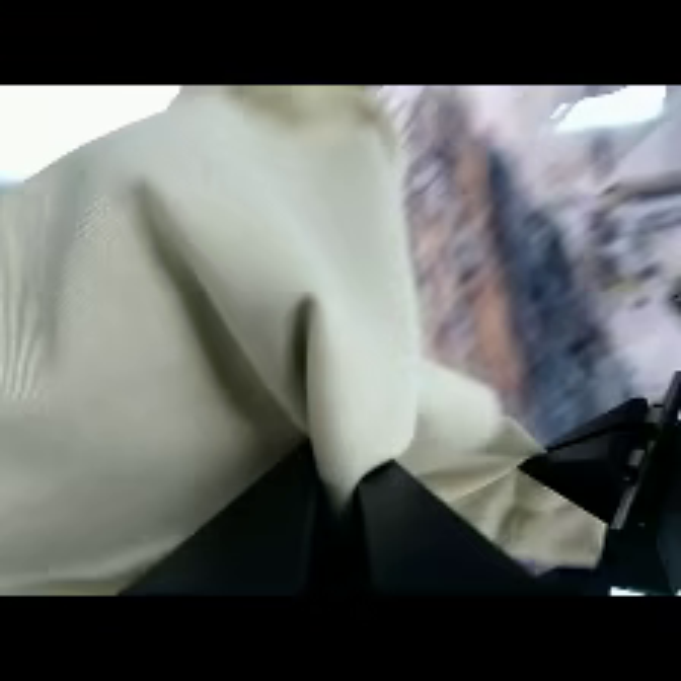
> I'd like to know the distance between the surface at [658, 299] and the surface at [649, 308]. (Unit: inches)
Roughly 0.5 in in a straight line.
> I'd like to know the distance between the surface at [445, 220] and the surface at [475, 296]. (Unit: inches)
Roughly 2.1 in in a straight line.
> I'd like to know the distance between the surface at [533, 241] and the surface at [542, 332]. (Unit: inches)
Roughly 2.5 in in a straight line.
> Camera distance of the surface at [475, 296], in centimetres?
Somewhere near 48.8 cm.
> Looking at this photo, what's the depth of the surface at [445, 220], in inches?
Maybe 18.9 in.
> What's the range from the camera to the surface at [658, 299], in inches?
Roughly 22.3 in.
